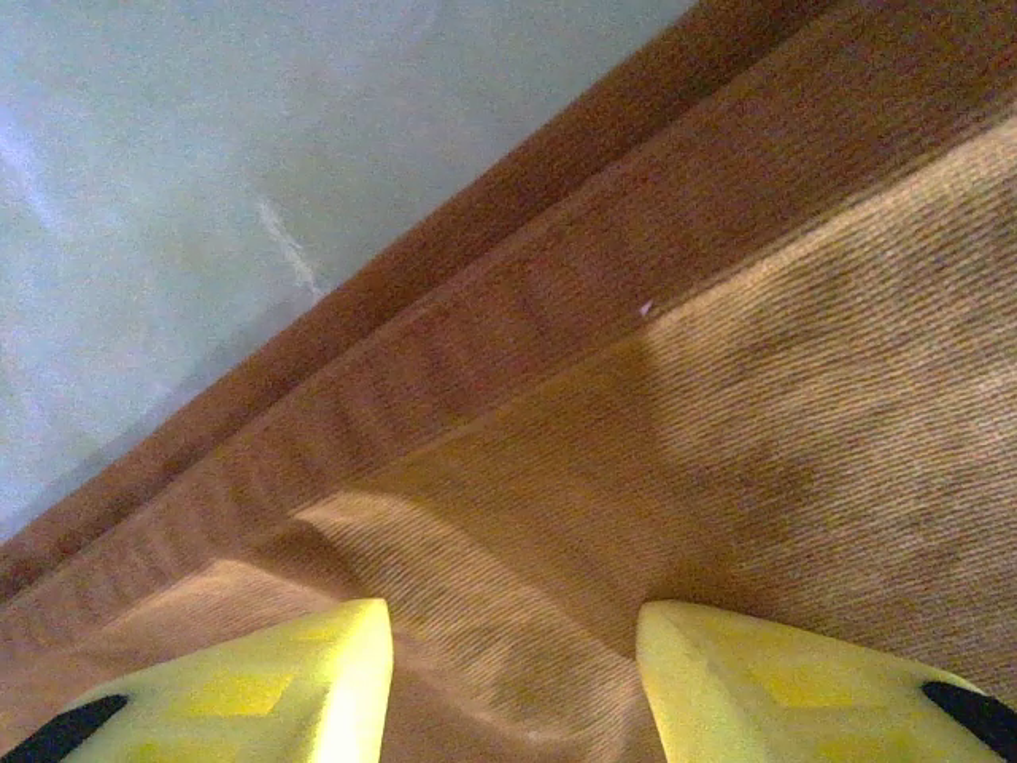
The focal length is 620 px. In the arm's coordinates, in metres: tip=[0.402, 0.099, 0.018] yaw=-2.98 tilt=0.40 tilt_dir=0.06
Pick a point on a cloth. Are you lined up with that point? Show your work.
Cloth: at (747, 318)
Going straight down, the gripper lands at: (524, 624)
Offset right in the image ≈ 0.026 m
Offset up in the image ≈ 0.052 m
Image right, in the arm's axes = (cos(yaw), sin(yaw)) = (cos(-2.98), sin(-2.98)) = (-0.987, -0.161)
Image up, in the arm's axes = (-sin(yaw), cos(yaw)) = (0.161, -0.987)
Move = offset right × image right + offset up × image up = 0.026 × (-0.987, -0.161) + 0.052 × (0.161, -0.987) = (-0.017, -0.056) m
Target = tip + move = (0.402, 0.099) + (-0.017, -0.056) = (0.385, 0.043) m
Length of the move = √((-0.017)² + (-0.056)²) = 0.059 m
Lined up (within 0.02 m)? 0.059 ≥ 0.02, so no
